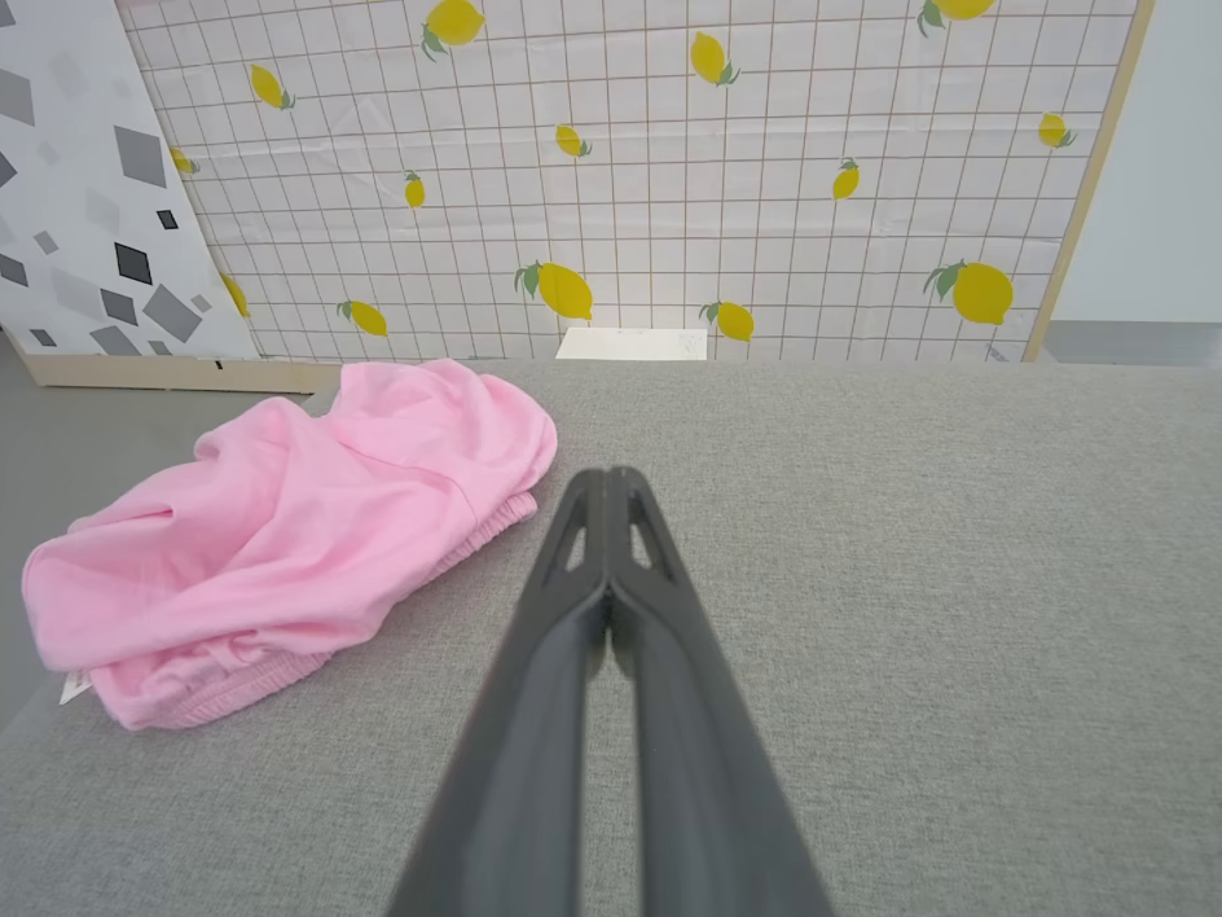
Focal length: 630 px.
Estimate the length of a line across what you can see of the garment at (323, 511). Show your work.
Real size ≈ 24.0 cm
Opposite edges: (89, 670), (510, 385)
Size in pixels = √((510 − 89)² + (670 − 385)²) = 508 px
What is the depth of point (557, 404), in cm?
41.7
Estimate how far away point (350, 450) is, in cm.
30.6
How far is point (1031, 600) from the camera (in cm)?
25.3
